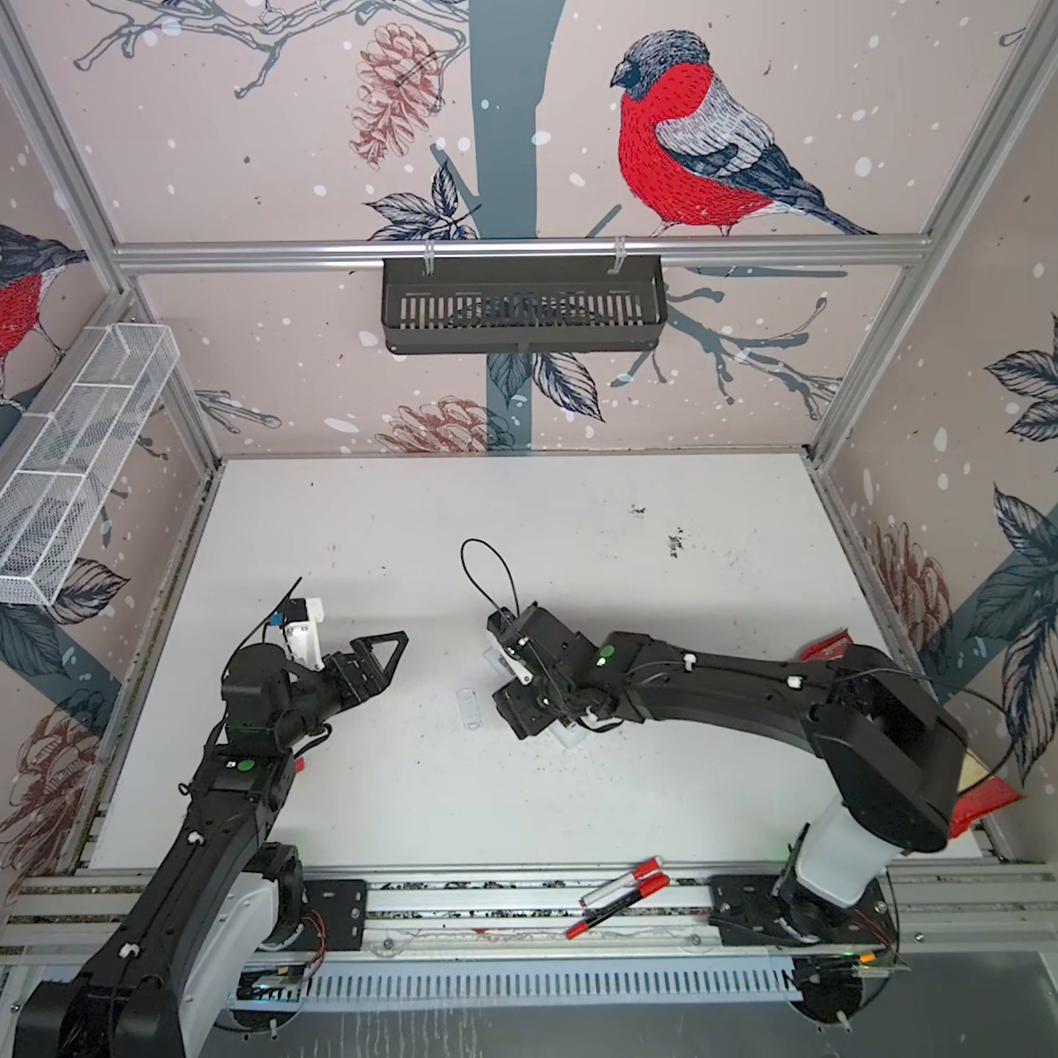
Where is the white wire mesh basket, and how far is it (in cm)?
(31, 538), 72.9 cm
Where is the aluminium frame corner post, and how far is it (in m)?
(14, 55), 0.760 m
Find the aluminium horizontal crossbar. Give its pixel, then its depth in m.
(125, 257), 0.964 m
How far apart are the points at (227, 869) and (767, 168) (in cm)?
105.8
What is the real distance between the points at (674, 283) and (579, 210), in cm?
19.8
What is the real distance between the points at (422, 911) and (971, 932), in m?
0.628
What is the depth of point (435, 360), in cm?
115.2
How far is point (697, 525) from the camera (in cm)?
112.5
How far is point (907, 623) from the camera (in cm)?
102.9
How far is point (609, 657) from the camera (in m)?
0.638
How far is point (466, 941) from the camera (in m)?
0.735
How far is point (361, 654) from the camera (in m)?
0.736
